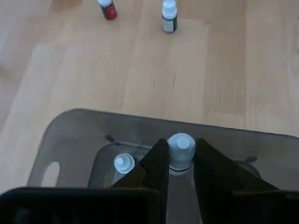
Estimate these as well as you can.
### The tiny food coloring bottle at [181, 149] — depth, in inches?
about 3.7 inches

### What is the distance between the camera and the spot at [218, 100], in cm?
about 23.3 centimeters

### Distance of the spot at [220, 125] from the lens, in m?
about 0.223 meters

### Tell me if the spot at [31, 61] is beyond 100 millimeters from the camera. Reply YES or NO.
YES

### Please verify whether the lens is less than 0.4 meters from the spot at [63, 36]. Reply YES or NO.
YES

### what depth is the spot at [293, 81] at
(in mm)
about 231 millimeters

